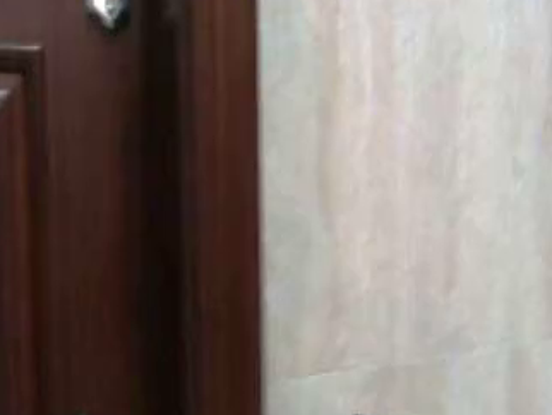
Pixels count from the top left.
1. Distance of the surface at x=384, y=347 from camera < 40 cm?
No.
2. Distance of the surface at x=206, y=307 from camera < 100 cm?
Yes.
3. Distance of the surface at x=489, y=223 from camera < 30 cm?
No.
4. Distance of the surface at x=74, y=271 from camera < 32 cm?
No.
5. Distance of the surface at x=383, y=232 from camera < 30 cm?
No.
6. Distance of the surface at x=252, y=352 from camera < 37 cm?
No.
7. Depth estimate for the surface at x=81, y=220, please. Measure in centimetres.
58.1 cm.
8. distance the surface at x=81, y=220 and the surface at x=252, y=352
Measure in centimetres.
21.2 cm.
